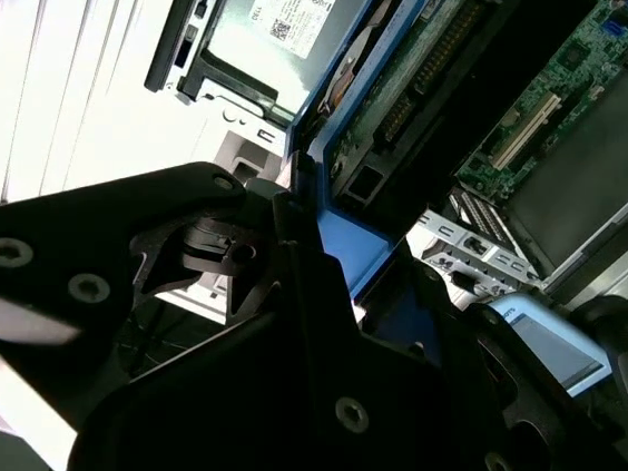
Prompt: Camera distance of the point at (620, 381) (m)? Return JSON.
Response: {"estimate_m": 0.546}

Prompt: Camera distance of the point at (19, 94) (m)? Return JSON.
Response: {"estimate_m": 0.453}

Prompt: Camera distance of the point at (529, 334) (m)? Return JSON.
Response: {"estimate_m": 0.577}

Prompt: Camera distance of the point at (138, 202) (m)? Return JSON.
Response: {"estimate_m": 0.089}

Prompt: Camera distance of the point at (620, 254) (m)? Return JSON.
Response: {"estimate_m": 0.331}

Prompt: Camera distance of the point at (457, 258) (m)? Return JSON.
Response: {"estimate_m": 0.386}

